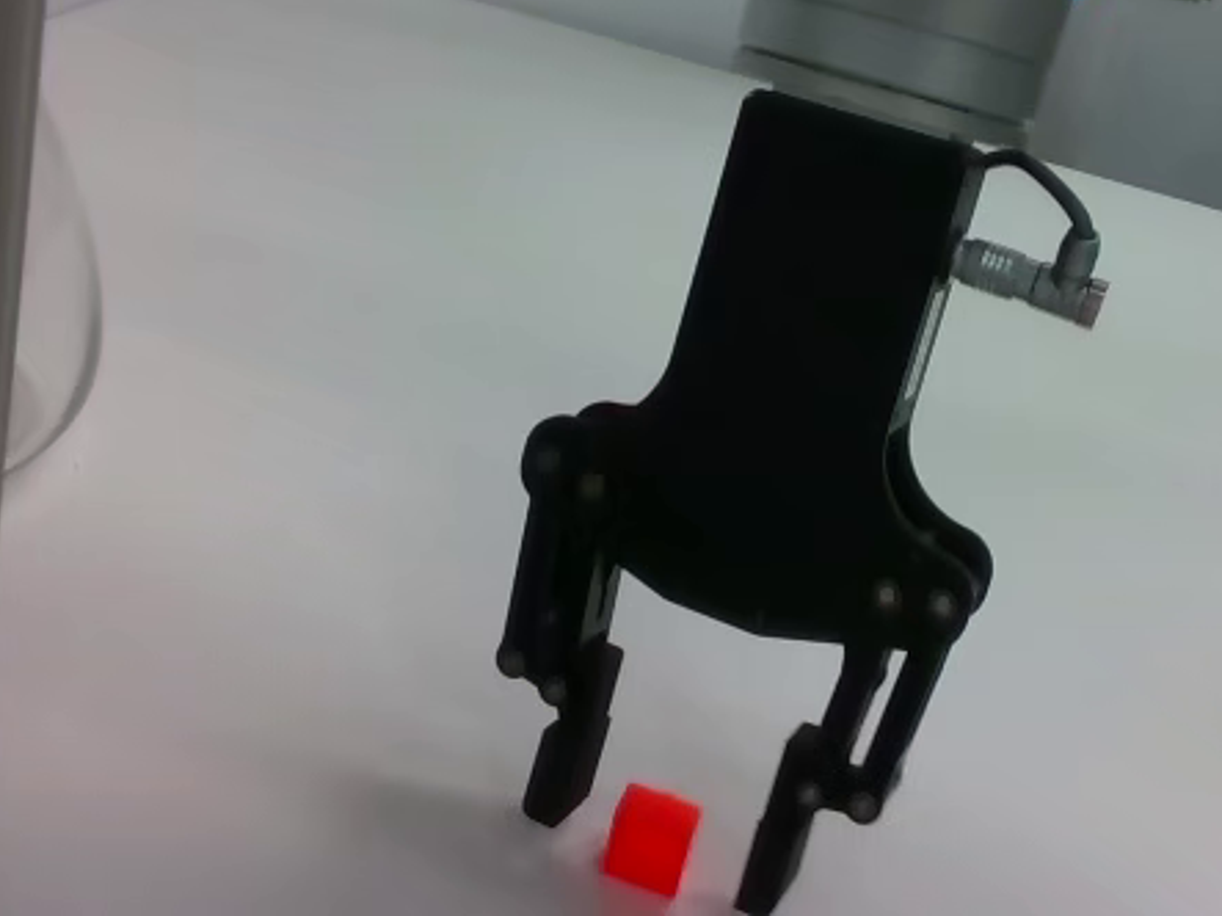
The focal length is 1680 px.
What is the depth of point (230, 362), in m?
0.461
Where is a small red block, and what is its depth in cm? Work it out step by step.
Location: (649, 842)
Edges: (611, 828), (691, 851)
Size in the image = sqrt((691 - 611)^2 + (851 - 828)^2) = 83 px
True size ≈ 1.6 cm
Distance from the camera = focal length * true size / size in the image = 1680 * 1.6 / 83 = 32.4 cm
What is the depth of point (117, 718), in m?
0.331
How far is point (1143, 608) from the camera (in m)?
0.443
